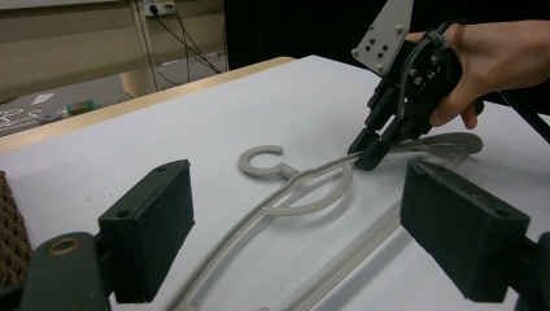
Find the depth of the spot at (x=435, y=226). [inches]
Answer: Approx. 3.2 inches
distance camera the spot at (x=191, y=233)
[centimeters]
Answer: Approx. 25.1 centimeters
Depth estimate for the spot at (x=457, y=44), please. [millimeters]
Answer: Approx. 262 millimeters
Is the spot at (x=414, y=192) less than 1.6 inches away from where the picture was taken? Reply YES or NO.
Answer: NO
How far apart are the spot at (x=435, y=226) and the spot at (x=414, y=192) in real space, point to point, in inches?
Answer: Approx. 0.5 inches
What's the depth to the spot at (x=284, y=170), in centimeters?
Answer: Approx. 30.6 centimeters
